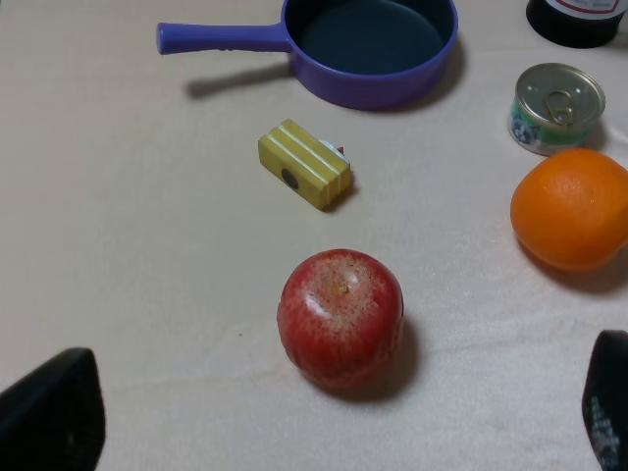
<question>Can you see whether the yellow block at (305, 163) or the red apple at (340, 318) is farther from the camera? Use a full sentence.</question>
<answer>Of the yellow block at (305, 163) and the red apple at (340, 318), the one farther from the camera is the yellow block.</answer>
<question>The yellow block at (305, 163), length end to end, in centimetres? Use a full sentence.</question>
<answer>Tip to tip, the yellow block at (305, 163) measures about 7.0 centimetres.</answer>
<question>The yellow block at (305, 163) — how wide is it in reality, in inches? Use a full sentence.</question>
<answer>The width of the yellow block at (305, 163) is 1.5 inches.</answer>
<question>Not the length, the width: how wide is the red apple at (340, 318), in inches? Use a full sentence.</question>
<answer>To fit around the red apple at (340, 318), the fingers should spread 2.8 inches.</answer>
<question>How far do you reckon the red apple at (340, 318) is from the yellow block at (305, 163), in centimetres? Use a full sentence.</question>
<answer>A string stretched from the red apple at (340, 318) to the yellow block at (305, 163) would measure 14.4 centimetres.</answer>
